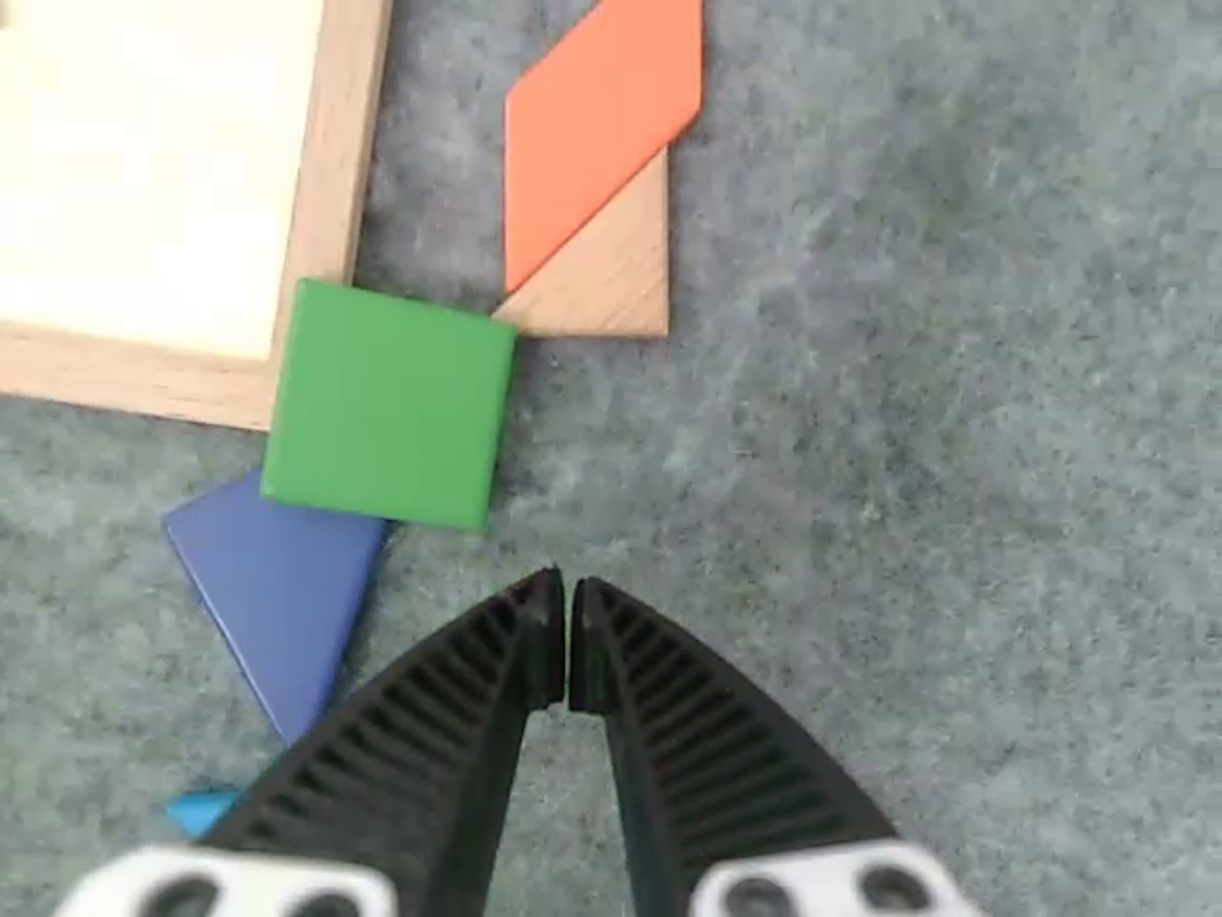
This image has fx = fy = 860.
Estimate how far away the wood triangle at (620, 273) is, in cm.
16.0
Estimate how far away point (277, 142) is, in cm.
15.1
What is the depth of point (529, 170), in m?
0.158
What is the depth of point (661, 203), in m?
0.161
